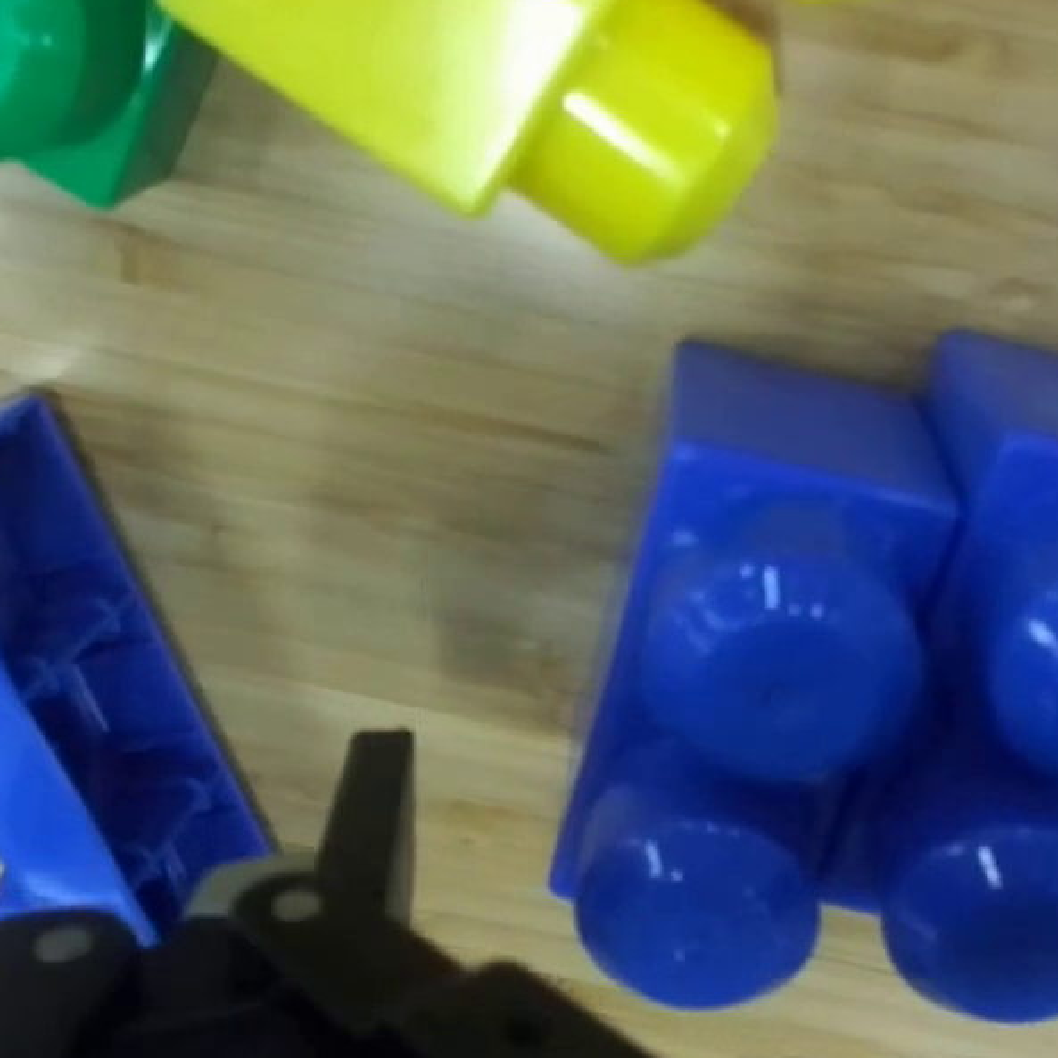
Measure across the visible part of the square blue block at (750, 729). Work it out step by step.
Real span ≈ 7.6 cm
Opposite edges: (684, 1005), (835, 378)
Span in the image = sqrt((835 - 684)^2 + (1005 - 378)^2) = 645 px
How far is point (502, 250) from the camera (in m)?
0.167
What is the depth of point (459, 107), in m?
0.130
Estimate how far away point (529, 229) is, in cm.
16.5
